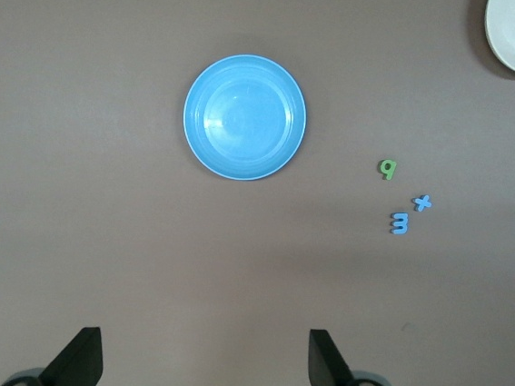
Give the depth of the blue plate located at x=245, y=103 relative to the camera.
(1) 339 millimeters
(2) 1008 millimeters
(3) 584 millimeters

3

Estimate the blue plate located at x=245, y=103's real width, not how big it looks in the image.
(1) 96 millimeters
(2) 138 millimeters
(3) 198 millimeters

3

For this image, determine the depth of the blue cross-shaped letter located at x=420, y=201.
(1) 609 millimeters
(2) 1026 millimeters

1

